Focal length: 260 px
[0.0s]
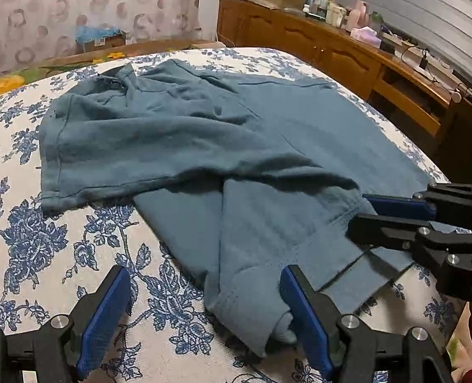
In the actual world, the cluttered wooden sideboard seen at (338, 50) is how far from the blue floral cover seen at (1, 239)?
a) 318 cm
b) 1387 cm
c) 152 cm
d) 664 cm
c)
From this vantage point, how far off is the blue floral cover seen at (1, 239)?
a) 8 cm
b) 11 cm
b)
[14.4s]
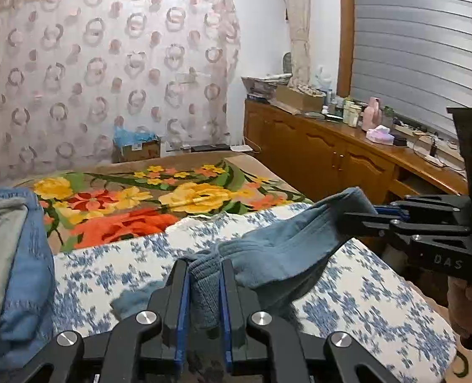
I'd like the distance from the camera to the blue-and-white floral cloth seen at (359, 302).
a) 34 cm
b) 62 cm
a)
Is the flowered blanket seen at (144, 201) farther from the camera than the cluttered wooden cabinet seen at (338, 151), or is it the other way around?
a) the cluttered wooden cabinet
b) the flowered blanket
a)
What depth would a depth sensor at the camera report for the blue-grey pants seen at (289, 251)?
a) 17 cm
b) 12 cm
a)
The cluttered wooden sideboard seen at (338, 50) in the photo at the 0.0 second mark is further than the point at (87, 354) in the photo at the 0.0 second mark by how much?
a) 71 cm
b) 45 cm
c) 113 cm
c)
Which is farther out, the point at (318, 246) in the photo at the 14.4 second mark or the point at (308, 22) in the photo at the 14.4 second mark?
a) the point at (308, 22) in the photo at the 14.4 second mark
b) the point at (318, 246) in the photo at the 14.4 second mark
a)
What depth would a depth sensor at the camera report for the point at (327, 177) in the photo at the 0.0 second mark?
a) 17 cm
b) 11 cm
a)
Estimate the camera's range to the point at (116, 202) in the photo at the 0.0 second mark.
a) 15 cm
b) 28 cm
a)
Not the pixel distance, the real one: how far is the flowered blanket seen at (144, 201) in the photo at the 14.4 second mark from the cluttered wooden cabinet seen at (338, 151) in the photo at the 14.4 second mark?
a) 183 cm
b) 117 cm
b)
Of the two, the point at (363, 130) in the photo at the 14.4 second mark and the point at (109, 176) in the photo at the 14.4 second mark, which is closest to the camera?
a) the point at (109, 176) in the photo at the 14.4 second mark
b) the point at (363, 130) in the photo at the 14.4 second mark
a)
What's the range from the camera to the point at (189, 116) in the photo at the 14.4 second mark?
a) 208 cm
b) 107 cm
a)
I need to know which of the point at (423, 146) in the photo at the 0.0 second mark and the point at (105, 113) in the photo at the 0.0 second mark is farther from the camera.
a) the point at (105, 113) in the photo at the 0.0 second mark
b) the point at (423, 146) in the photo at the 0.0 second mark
b)
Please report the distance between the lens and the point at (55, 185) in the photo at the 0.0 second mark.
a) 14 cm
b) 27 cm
a)
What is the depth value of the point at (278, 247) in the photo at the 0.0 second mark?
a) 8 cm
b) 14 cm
b)
